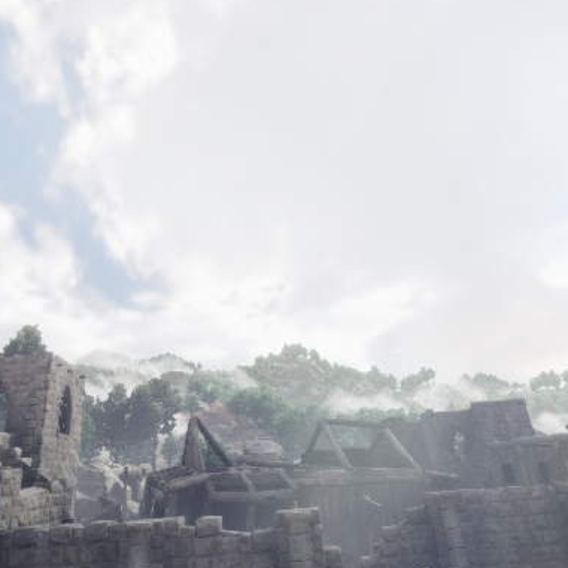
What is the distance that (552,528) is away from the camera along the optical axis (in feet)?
62.4

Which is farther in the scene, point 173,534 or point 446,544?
point 446,544

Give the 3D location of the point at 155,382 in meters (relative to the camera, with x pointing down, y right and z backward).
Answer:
(14.99, -20.30, -74.18)

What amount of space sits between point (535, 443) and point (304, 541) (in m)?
16.8

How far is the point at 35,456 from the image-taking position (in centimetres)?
2585

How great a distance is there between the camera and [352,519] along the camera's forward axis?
29.4 meters

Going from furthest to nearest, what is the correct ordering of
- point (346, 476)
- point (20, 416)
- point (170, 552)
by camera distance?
point (346, 476)
point (20, 416)
point (170, 552)

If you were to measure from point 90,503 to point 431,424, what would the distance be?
1231 inches

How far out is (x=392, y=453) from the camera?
35.1m

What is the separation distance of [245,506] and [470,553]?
13.0 meters

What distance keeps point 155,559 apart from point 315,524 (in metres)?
4.71

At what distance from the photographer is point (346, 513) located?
96.5 ft

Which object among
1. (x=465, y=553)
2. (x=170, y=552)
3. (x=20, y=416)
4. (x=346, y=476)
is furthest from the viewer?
(x=346, y=476)

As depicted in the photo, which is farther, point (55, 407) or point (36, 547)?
point (55, 407)

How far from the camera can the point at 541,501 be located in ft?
63.4

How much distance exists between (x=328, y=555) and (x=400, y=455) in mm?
21185

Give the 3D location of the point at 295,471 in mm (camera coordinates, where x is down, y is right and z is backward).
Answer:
(10861, 480, -29280)

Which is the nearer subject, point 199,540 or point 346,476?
point 199,540

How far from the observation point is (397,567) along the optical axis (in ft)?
61.4

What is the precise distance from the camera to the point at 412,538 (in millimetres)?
19019

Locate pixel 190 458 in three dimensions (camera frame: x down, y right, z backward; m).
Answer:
(11.31, -6.38, -32.09)

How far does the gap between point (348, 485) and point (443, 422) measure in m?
16.9

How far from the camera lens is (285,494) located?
86.8ft
